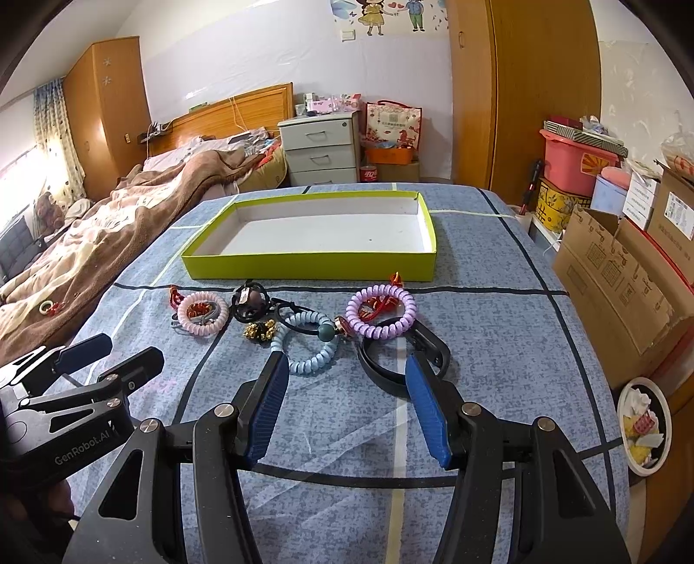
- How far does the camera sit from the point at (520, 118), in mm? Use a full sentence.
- The range from the camera to the point at (520, 118) is 700 millimetres.
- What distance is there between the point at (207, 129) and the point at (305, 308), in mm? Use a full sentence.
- A string stretched from the point at (207, 129) to the point at (305, 308) would measure 2102 millimetres.
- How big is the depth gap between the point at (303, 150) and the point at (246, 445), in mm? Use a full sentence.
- Relative to the point at (246, 445), the point at (303, 150) is further back by 1225 millimetres.
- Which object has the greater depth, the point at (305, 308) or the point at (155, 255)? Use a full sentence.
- Of the point at (305, 308) and the point at (155, 255), the more remote from the camera is the point at (155, 255).
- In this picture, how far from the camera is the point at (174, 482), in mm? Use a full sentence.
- The range from the camera to the point at (174, 482) is 52 millimetres.
